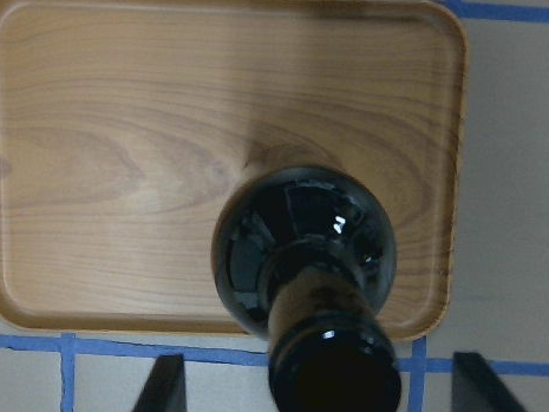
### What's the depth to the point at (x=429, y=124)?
approximately 35.5 centimeters

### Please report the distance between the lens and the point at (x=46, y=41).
approximately 34.4 centimeters

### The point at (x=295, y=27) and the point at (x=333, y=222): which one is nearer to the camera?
the point at (x=333, y=222)

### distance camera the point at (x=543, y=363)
approximately 39.1 centimeters

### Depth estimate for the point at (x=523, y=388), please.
approximately 39.4 centimeters

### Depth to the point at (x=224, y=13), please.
approximately 34.2 centimeters

